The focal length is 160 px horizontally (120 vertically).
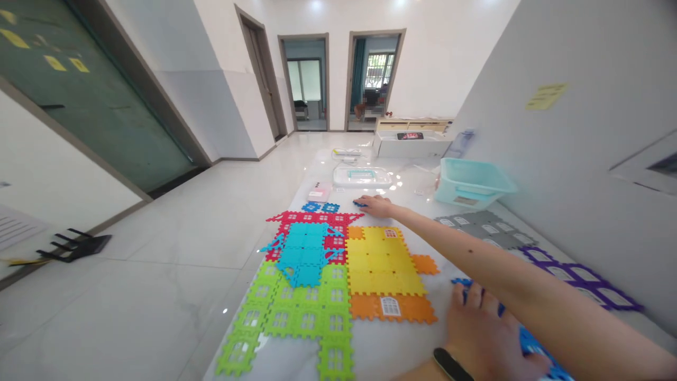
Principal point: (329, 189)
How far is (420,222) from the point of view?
0.353 metres

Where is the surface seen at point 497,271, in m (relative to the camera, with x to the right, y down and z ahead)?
(0.225, 0.145, 0.219)

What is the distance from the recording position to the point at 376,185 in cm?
65.0

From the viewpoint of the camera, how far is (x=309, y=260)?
0.372m

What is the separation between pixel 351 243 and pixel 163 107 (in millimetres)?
2590

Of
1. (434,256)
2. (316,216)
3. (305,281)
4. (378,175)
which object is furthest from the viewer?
(378,175)

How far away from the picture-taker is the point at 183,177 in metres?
2.522

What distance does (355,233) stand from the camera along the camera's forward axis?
0.438 meters

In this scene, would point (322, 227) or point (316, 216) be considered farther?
point (316, 216)

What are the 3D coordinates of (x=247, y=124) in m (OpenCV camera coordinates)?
(-1.095, -1.147, 2.173)

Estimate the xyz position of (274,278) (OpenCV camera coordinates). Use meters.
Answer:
(-0.116, 0.246, 0.344)

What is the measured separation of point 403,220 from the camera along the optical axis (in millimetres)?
384

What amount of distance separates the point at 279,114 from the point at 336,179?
11.349ft

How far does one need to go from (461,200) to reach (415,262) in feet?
1.043

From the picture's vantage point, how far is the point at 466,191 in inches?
19.08

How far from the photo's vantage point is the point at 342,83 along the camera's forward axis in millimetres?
3160

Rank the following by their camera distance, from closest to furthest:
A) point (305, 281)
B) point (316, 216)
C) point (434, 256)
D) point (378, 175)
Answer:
point (305, 281) < point (434, 256) < point (316, 216) < point (378, 175)

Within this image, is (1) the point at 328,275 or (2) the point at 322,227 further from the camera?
(2) the point at 322,227

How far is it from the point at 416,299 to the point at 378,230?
19.2 centimetres

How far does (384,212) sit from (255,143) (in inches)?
100.12

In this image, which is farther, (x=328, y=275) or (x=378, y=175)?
(x=378, y=175)

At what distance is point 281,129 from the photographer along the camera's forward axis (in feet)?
11.279

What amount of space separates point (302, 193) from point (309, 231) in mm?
213
